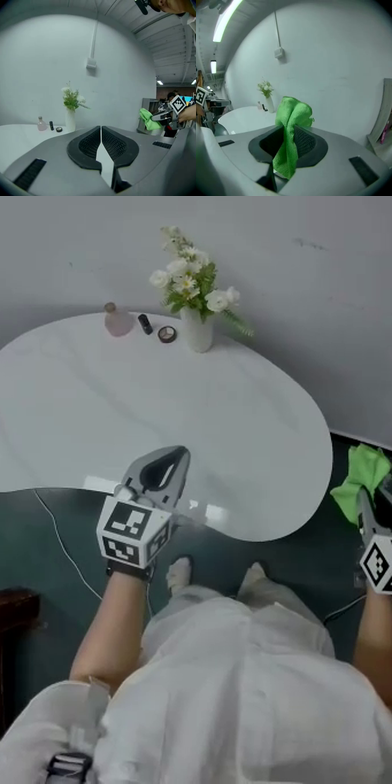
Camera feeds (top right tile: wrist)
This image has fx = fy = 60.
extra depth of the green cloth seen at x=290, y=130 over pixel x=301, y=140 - 22mm
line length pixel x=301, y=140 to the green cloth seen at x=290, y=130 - 29mm
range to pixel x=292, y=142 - 96mm
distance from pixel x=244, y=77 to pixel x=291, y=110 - 1226mm
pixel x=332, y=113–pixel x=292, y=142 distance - 494mm
